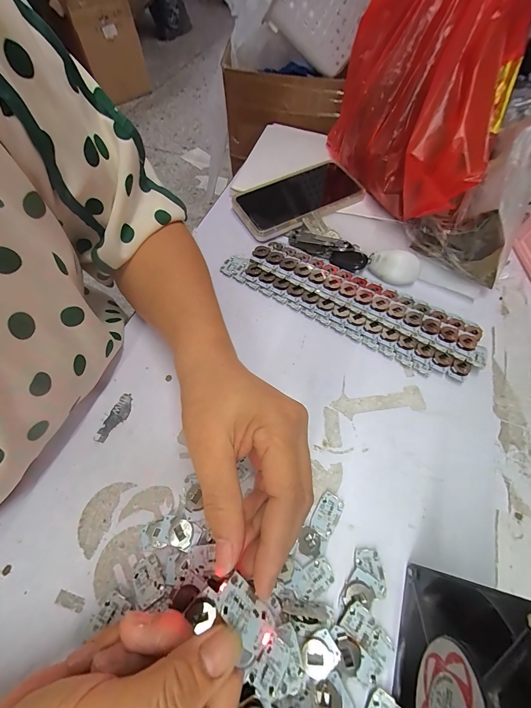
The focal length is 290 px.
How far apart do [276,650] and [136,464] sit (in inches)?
6.22

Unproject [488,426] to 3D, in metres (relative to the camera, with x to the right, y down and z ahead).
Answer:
(0.203, 0.065, 0.267)

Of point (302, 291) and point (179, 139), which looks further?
point (179, 139)

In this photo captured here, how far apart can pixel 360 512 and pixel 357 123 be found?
56.6cm

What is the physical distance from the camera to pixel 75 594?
0.203 meters

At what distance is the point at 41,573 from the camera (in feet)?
0.682

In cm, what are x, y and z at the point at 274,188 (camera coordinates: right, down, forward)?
(2.0, -36.6, 65.1)

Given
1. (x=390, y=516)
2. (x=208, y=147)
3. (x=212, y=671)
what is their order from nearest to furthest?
(x=212, y=671) < (x=390, y=516) < (x=208, y=147)

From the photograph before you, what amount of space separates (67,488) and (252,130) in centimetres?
62.0

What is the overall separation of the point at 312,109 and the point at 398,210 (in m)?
0.284

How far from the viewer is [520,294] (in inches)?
13.38

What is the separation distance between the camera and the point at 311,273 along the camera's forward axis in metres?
0.325

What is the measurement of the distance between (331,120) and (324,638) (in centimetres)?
64.6

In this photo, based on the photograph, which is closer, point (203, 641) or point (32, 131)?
point (203, 641)

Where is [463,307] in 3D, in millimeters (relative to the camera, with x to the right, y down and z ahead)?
(223, -52, 330)

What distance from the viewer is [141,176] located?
26.1 centimetres

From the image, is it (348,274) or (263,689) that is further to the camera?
(348,274)

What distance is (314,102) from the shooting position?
1.576ft

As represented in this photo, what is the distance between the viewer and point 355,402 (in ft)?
0.900

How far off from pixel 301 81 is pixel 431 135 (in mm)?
324

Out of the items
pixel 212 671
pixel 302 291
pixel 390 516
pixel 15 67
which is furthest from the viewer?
pixel 302 291

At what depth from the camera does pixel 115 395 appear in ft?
0.892

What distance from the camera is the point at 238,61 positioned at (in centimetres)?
56.7
